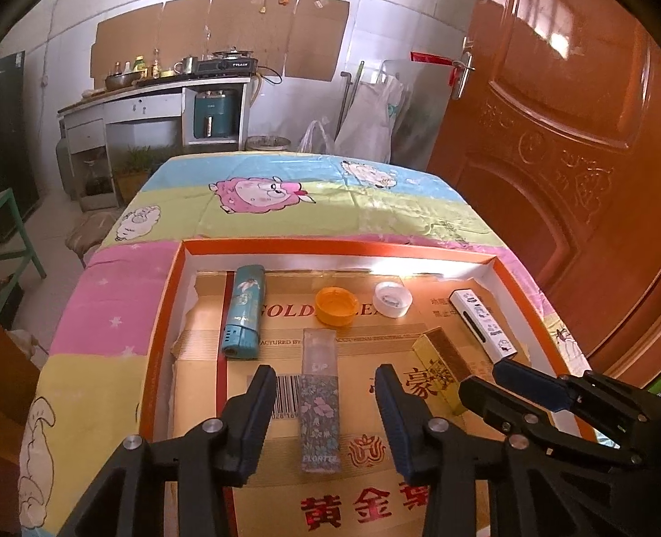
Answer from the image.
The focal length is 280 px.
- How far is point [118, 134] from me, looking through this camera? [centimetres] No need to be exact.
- 117cm.
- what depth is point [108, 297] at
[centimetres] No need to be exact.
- 17cm.
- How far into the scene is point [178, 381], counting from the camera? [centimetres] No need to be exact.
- 13cm.
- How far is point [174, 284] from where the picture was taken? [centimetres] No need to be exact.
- 17cm.
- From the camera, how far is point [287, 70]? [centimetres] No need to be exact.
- 149cm.
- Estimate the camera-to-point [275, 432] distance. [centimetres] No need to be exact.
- 13cm.
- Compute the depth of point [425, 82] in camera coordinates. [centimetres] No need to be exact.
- 127cm.
